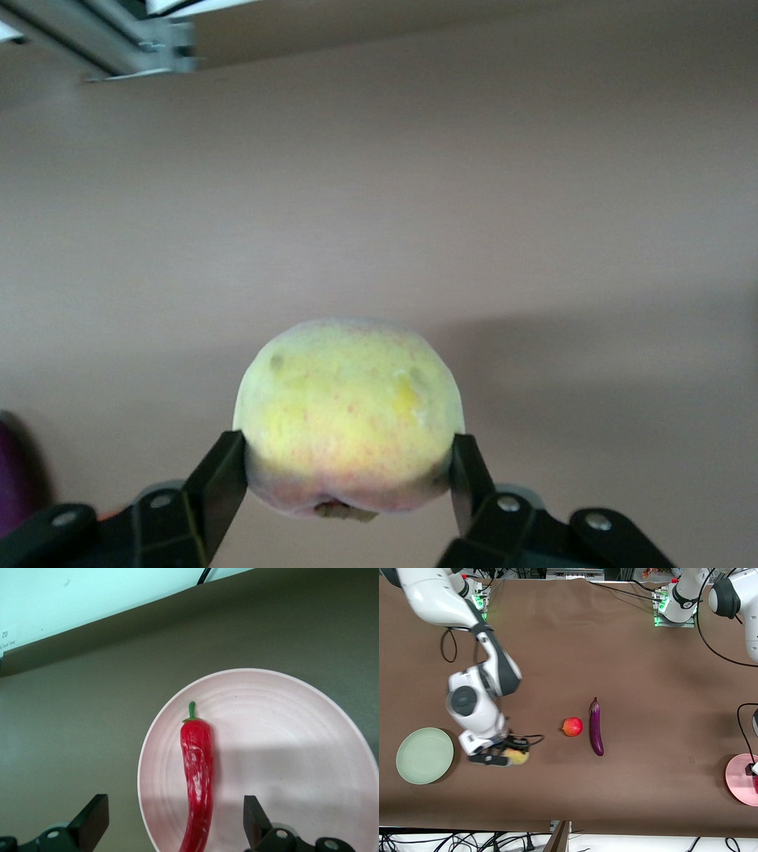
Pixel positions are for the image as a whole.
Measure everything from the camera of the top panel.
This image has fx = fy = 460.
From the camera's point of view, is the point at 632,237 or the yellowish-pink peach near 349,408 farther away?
the point at 632,237
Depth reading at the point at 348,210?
roughly 32.7 centimetres
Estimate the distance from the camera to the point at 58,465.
roughly 35.8 centimetres
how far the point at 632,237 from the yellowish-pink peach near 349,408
roughly 25.0 centimetres
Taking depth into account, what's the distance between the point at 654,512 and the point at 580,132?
roughly 25.8 centimetres
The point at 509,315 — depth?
roughly 31.2 centimetres
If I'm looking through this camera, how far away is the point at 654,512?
roughly 30.1 centimetres
